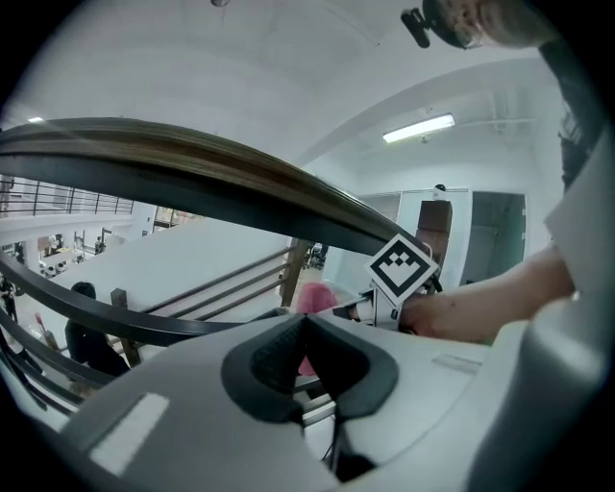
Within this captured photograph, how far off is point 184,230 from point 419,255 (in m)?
1.64

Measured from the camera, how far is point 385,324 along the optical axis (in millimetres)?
158

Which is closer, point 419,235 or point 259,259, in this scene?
point 419,235

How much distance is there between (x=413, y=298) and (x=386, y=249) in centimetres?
7.3

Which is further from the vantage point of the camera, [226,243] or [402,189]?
[402,189]

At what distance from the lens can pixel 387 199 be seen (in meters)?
2.71

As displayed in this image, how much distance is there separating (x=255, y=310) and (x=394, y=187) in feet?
10.36

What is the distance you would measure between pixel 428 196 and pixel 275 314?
2906 mm

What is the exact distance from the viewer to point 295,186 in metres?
0.17

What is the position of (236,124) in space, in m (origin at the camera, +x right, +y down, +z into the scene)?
(-1.630, -2.941, 2.701)

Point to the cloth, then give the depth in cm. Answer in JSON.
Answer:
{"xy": [314, 299], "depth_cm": 25.0}

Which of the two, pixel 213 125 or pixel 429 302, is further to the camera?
pixel 213 125

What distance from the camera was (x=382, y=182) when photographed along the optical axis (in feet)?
8.96

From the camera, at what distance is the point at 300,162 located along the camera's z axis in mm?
2073

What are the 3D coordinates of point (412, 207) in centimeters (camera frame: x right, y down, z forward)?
(189.9, -69.8, 217.9)

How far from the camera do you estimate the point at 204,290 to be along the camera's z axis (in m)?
1.28

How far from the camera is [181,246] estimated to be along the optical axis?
115.4cm

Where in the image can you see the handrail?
(193, 166)

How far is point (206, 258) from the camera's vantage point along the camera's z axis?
127.6 centimetres
